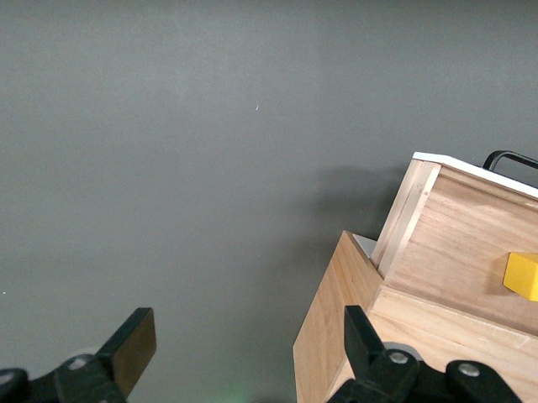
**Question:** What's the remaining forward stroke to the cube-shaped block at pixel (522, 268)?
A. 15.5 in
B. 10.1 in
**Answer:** B

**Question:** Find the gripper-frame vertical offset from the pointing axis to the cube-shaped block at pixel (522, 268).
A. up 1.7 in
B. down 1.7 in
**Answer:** B

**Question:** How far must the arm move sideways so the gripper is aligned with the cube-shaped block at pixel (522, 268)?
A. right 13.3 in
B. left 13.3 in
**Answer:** A

